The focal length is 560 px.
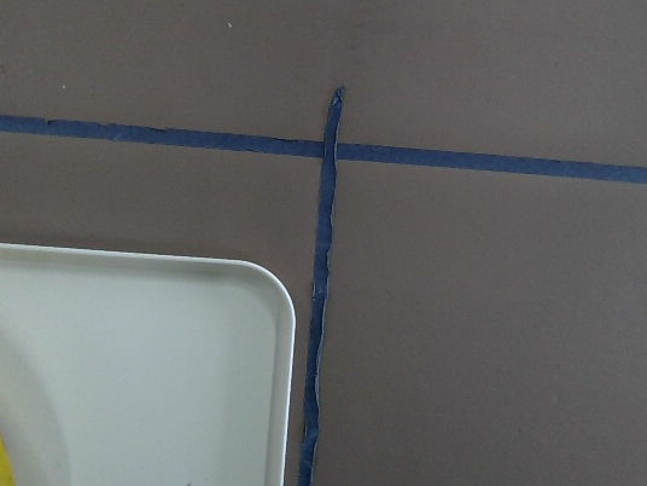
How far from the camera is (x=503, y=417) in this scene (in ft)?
1.06

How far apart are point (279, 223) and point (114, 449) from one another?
15.8 cm

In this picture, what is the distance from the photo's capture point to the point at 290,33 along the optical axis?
1.132 feet

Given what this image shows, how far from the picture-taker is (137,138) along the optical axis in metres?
0.33

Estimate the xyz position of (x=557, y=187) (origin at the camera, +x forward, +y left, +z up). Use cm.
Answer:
(34.1, -14.1, 3.3)

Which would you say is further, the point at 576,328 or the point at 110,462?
the point at 576,328

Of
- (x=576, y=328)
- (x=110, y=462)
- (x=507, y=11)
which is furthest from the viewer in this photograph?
(x=507, y=11)

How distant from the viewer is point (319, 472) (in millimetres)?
315

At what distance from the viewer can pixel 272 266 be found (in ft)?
1.07

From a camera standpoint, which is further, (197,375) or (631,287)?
(631,287)

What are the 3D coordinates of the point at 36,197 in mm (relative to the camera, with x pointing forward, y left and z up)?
(326, 167, 26)

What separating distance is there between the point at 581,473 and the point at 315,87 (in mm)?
275

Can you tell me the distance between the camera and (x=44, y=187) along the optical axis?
0.33 metres

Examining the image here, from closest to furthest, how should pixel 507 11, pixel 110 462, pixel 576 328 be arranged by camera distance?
pixel 110 462
pixel 576 328
pixel 507 11

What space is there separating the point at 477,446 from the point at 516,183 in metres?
0.16

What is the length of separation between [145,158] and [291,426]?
0.581 feet

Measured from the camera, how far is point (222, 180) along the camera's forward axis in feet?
1.09

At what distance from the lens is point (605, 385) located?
32.9 centimetres

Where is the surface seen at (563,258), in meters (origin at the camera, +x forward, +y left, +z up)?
(0.336, -0.143, -0.009)

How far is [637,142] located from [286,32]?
0.23 meters

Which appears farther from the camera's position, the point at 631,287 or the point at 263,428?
the point at 631,287

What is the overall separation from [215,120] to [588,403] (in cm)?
27.6

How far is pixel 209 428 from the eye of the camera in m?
0.31
